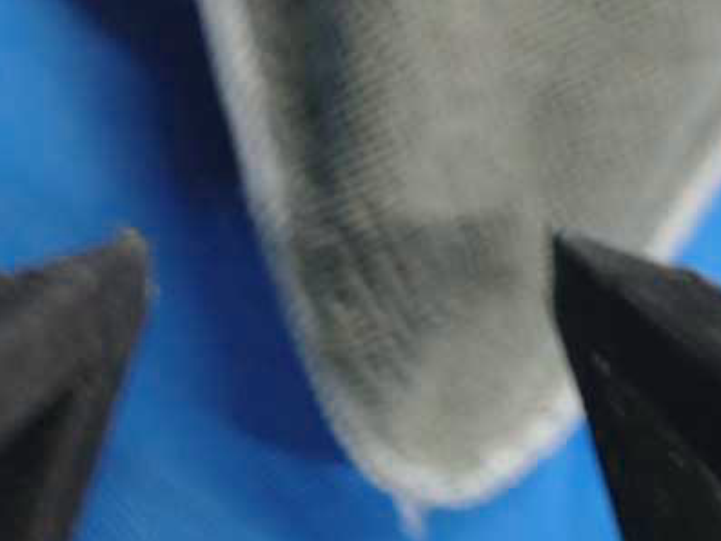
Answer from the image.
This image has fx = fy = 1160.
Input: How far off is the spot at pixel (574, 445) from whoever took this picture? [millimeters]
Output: 213 millimeters
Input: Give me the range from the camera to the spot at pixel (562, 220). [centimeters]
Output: 18.3 centimeters
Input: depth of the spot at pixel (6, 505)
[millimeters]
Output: 128 millimeters
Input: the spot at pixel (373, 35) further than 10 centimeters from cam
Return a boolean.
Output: true
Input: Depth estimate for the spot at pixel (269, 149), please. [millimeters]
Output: 175 millimeters
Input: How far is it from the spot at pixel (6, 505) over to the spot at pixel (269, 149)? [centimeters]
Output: 6.9 centimeters
